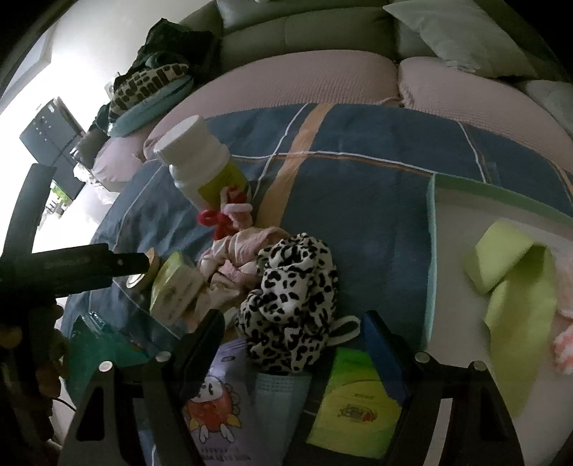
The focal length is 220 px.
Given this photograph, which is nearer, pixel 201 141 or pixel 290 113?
pixel 201 141

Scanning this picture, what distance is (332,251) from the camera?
15.7 cm

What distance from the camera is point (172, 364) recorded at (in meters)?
0.067

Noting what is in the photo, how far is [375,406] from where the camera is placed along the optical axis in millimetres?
87

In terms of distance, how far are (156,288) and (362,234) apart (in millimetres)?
156

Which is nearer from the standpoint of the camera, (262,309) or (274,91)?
(262,309)

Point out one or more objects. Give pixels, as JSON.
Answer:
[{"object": "lime-green cloth", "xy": [515, 286]}]

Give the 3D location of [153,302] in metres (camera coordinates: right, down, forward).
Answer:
(-0.097, 0.035, 0.131)

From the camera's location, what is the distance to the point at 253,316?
0.366 ft

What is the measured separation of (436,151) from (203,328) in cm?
24.9

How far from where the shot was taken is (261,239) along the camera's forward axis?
152 mm

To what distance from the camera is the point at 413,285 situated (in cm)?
12.9

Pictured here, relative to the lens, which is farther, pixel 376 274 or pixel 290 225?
pixel 290 225

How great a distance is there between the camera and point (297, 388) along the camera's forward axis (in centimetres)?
11.0

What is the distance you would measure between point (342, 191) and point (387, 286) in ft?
0.287

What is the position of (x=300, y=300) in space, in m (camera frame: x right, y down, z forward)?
(0.005, 0.024, 0.110)

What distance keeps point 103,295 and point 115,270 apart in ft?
0.453

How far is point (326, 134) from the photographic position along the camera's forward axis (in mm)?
221
